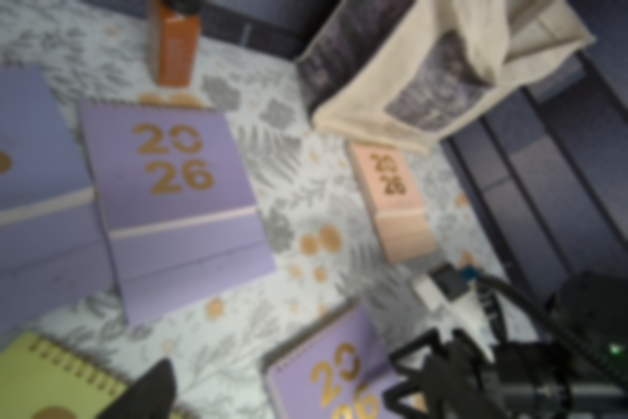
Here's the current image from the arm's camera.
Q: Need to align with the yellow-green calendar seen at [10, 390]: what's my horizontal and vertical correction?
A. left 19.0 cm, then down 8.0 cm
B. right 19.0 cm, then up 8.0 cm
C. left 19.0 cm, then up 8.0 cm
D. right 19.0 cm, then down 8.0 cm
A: A.
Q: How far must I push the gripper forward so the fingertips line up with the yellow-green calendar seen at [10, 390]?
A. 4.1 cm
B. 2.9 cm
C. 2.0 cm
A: A.
